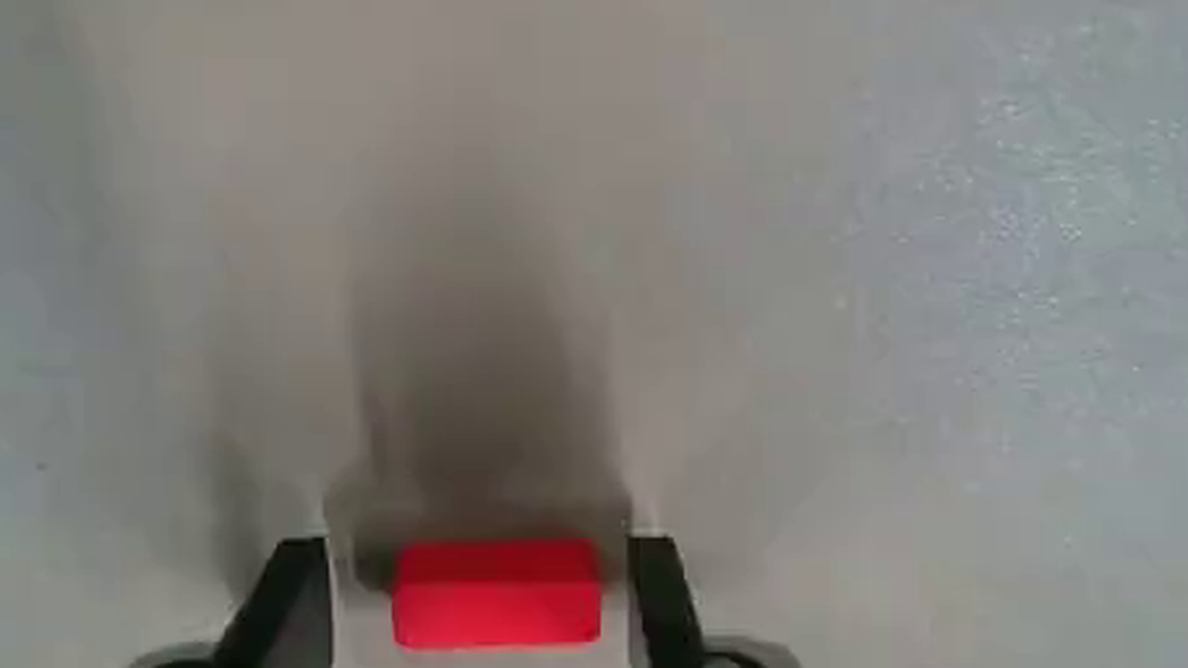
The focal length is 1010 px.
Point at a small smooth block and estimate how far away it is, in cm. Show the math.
Pixel: (466, 596)
Endpoints: (392, 598), (600, 591)
Size in the image = √((600 - 392)² + (598 - 591)²) = 208 px
Physical size ≈ 3.1 cm
Distance from the camera = focal length · physical size / size in the image = 1010 · 3.1 / 208 = 15.1 cm
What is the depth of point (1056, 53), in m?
0.15
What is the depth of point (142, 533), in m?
0.16
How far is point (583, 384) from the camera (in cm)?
15.6
